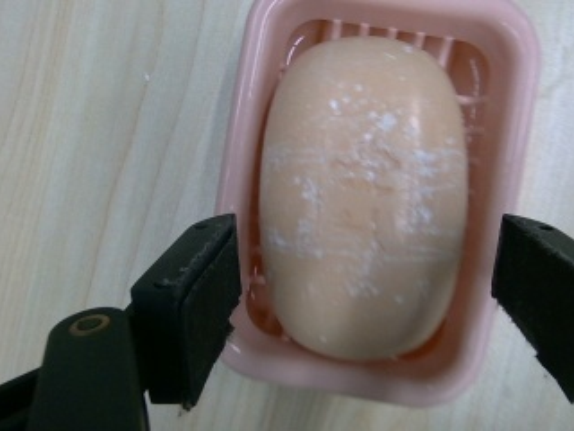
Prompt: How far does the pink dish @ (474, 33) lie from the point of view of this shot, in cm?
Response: 12.2 centimetres

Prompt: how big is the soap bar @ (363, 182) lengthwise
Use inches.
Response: 3.5 inches

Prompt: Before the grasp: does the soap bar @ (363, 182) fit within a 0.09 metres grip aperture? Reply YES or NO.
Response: YES

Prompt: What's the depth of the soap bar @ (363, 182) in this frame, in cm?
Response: 9.8 centimetres

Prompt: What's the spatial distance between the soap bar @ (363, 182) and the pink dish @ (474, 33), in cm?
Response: 6.6 centimetres

